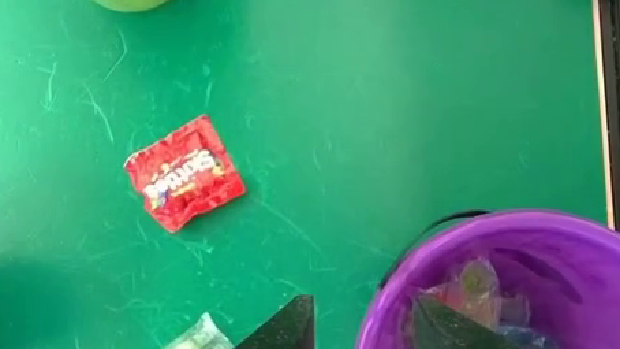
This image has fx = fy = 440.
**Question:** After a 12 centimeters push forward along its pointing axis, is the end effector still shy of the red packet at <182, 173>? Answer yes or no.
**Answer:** Yes

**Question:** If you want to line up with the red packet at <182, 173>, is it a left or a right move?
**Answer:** Left

